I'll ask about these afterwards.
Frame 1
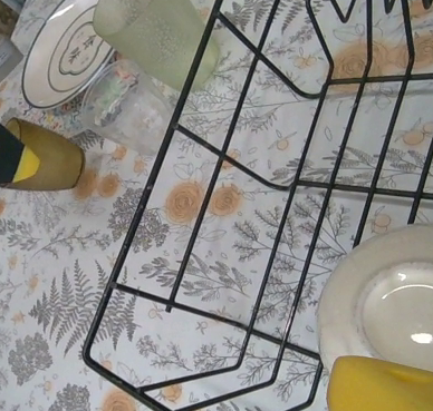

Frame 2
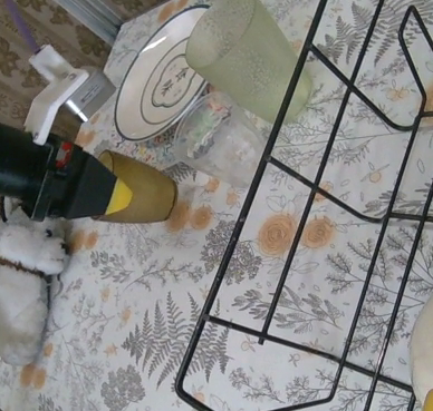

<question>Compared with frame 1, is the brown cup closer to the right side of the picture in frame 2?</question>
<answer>Yes.</answer>
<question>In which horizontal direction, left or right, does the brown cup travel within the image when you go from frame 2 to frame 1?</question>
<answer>Left.</answer>
